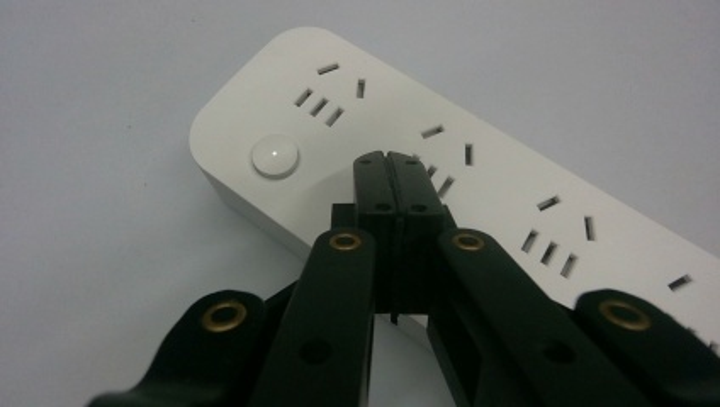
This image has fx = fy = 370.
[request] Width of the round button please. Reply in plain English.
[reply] The real-world width of the round button is close to 14 millimetres.
